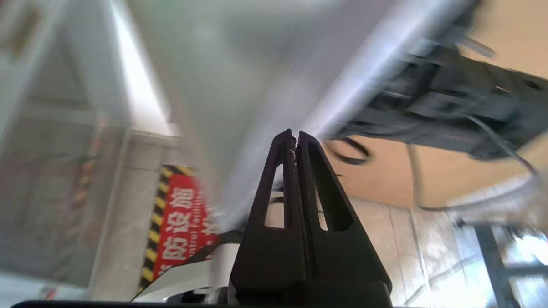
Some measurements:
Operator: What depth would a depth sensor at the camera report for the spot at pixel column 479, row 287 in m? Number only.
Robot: 1.90
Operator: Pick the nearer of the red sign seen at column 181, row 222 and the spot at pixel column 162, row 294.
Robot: spot at pixel column 162, row 294
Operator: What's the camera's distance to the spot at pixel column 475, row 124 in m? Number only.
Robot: 0.37
